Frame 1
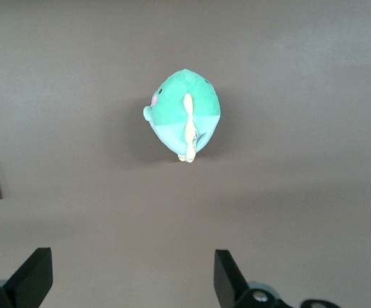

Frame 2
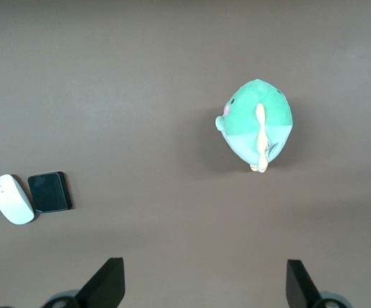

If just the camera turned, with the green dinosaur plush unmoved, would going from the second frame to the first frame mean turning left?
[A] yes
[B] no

B

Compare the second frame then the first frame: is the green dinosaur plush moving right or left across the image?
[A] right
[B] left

B

